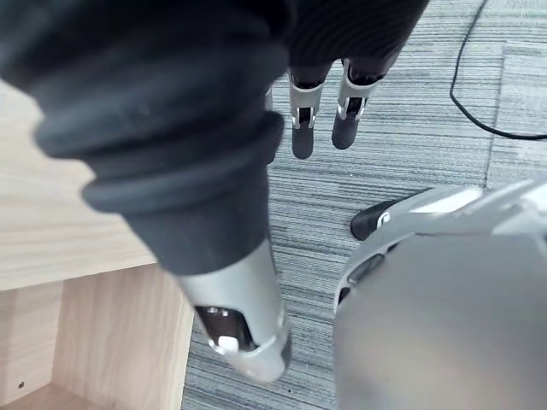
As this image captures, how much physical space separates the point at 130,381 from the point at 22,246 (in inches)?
20.08

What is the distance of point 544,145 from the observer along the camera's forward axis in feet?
1.578

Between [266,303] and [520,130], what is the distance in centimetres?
67.9

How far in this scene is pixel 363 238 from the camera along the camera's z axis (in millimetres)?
531

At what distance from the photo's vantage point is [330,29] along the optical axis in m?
0.070

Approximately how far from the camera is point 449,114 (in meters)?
0.531

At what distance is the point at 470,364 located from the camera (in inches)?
3.82

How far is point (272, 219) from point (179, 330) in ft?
1.129

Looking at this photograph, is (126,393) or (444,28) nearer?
(444,28)

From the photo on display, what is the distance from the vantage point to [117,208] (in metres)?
0.050

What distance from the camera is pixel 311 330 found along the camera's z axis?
0.586 m

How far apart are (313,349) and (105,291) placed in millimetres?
520

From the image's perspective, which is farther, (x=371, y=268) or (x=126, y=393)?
(x=126, y=393)

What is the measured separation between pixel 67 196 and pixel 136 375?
51.3cm

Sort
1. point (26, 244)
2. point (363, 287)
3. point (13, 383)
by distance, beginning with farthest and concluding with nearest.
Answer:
point (13, 383)
point (26, 244)
point (363, 287)

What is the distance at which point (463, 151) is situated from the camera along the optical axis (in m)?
0.522

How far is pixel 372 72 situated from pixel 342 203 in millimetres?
487

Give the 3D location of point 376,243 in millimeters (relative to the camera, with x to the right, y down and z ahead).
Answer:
(73, 19, 172)

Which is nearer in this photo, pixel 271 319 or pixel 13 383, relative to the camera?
pixel 271 319

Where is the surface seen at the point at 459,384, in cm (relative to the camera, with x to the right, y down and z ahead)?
(7.3, 6.4, 9.7)

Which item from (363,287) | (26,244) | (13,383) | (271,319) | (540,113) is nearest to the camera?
(271,319)

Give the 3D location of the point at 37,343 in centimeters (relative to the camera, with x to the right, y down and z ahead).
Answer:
(-56.2, 31.6, 63.0)

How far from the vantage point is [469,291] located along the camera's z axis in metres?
0.107
